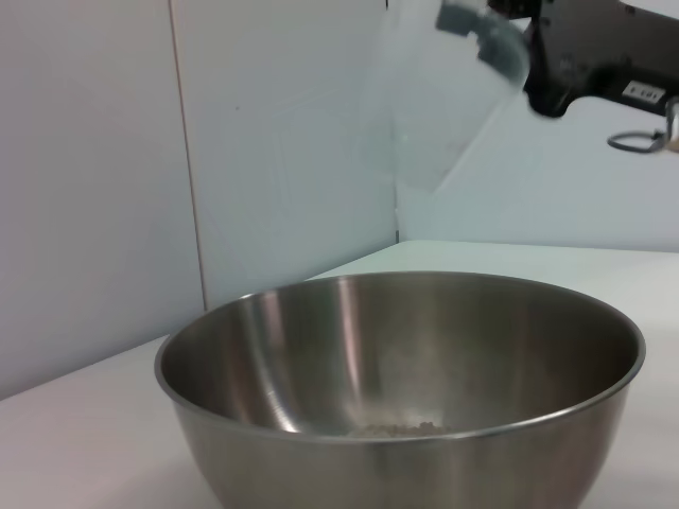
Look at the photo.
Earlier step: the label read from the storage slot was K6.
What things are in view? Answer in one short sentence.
There is a metal bowl with a bit of pale material inside, a white surface, pale wall panels, and part of a dark robot device with a clear piece.
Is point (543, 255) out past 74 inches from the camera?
No.
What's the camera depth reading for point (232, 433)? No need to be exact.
9 inches.
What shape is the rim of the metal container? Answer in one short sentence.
The rim is round.
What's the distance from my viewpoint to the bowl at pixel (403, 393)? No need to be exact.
16 inches.
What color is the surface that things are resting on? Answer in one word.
White
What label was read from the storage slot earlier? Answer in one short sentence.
The label read from the storage slot was K6.
